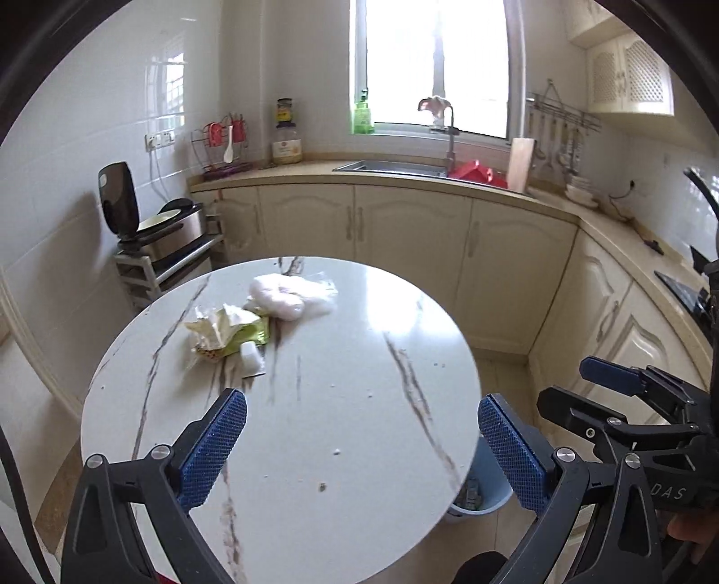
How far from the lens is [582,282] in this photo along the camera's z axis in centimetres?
67.6

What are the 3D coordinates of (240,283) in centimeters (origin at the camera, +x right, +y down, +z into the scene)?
(-19.6, -5.4, 44.4)

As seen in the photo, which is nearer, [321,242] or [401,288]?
[401,288]

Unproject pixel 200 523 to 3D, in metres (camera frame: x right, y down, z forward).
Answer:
(-0.124, 0.161, 0.153)

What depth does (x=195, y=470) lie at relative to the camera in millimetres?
69

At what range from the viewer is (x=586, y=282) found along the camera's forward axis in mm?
650

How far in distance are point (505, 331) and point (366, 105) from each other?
1205 millimetres

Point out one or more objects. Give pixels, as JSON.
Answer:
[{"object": "sink", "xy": [391, 167]}]

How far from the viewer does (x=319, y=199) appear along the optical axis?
0.931 metres

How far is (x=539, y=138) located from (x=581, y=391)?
3.592ft

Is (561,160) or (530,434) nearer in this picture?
(530,434)

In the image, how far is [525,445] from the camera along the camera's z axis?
0.251 feet

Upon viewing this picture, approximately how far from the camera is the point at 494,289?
0.939 metres

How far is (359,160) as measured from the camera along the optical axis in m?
1.233

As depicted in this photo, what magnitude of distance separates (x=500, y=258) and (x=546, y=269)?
7.06 inches

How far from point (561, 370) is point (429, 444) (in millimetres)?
793

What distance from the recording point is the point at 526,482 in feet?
0.225
